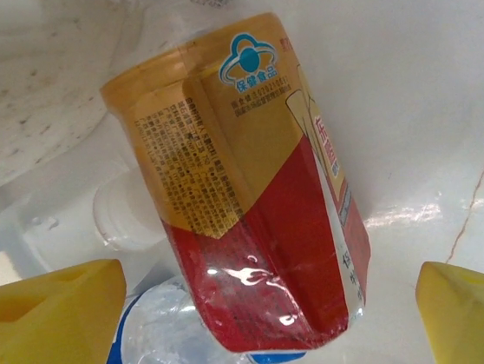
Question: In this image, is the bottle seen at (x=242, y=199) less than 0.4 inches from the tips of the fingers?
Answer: no

